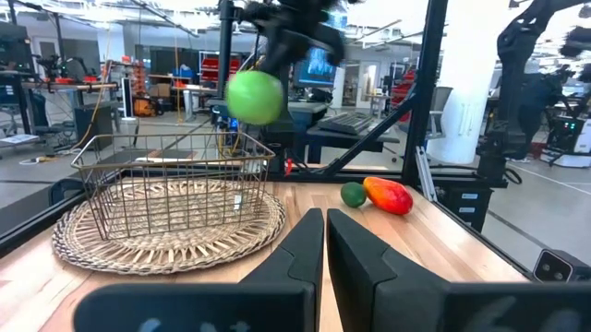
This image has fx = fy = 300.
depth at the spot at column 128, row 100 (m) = 3.72
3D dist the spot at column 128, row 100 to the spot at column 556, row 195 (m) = 4.69
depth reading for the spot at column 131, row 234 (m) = 0.37
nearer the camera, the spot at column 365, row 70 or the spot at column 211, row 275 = spot at column 211, row 275
